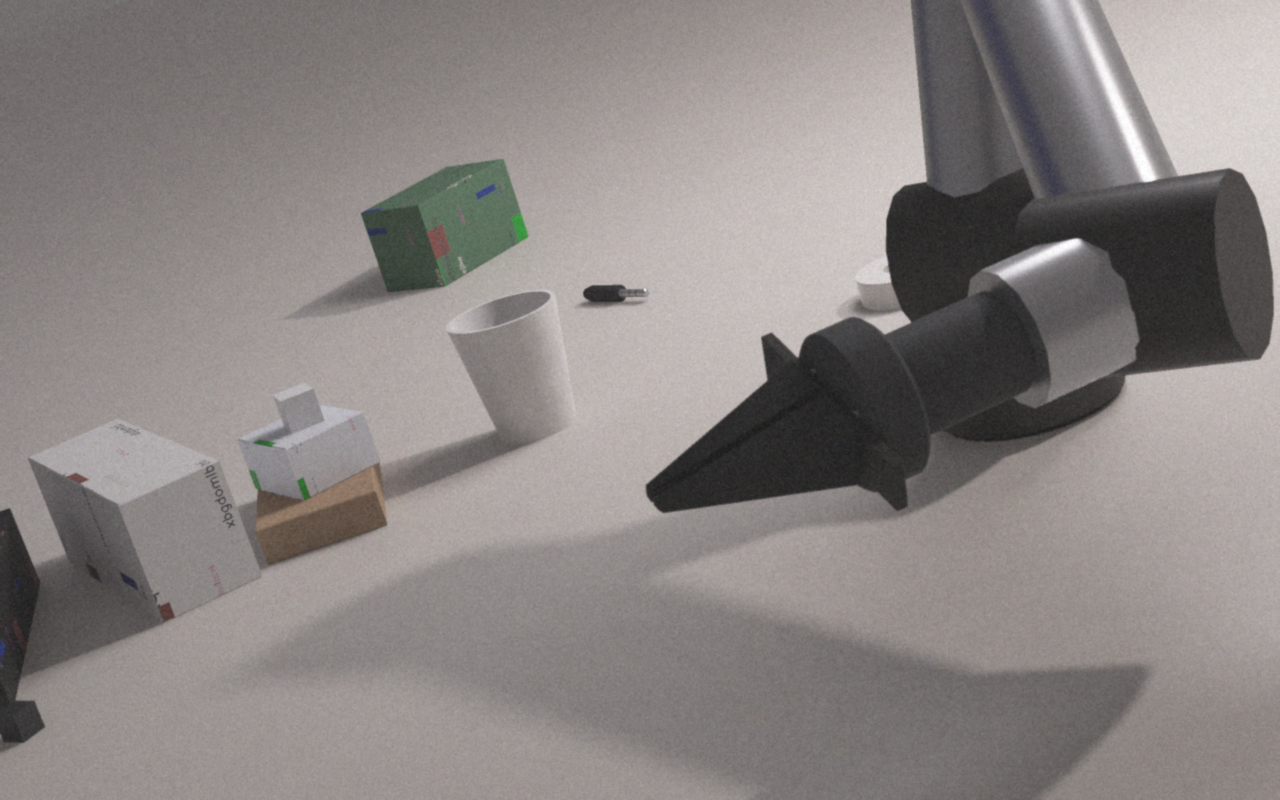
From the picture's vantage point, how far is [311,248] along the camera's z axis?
7.715 feet

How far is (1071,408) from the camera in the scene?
4.191 feet

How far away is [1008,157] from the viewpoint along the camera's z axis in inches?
50.28

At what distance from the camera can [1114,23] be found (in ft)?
7.29

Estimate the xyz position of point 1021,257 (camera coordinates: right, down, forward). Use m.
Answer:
(0.161, -0.060, 1.002)

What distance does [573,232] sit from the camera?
2.07 meters

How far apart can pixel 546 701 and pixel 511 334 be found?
0.41m

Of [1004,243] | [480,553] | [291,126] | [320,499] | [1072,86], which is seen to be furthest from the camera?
[291,126]

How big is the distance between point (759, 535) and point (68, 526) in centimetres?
51.8

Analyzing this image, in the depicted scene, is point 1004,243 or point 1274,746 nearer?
point 1274,746

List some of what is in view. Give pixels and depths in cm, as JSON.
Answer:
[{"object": "box", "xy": [445, 226], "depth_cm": 202.8}, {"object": "cup", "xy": [517, 364], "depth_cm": 151.8}]

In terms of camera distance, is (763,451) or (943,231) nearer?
(763,451)

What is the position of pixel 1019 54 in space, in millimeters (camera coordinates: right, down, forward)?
(179, -163, 1114)

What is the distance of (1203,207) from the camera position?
38.48 inches

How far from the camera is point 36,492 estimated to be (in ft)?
5.87

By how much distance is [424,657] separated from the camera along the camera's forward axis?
4.085ft

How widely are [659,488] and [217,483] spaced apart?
21.01 inches
